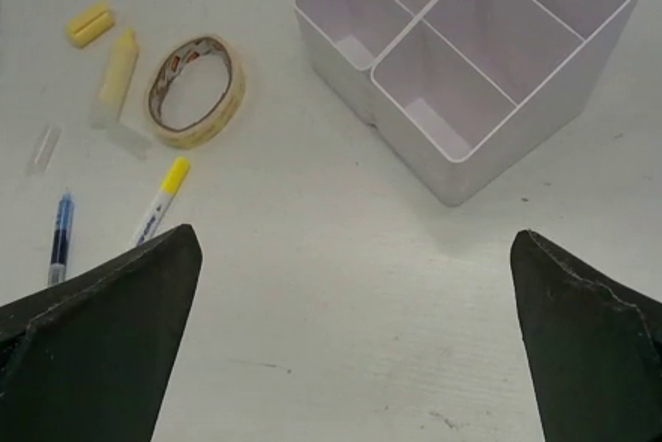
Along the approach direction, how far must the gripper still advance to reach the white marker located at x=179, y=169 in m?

0.207 metres.

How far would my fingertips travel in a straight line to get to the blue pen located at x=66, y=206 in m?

0.377 metres.

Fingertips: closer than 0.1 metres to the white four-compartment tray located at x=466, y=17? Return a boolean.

False

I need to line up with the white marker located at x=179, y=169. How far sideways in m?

0.148 metres left.

